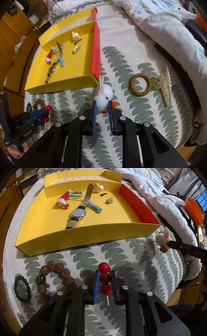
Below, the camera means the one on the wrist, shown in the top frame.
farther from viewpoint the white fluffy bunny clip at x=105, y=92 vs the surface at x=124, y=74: the surface at x=124, y=74
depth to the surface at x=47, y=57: 0.28 m
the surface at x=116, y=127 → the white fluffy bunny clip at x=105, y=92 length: 0.07 m
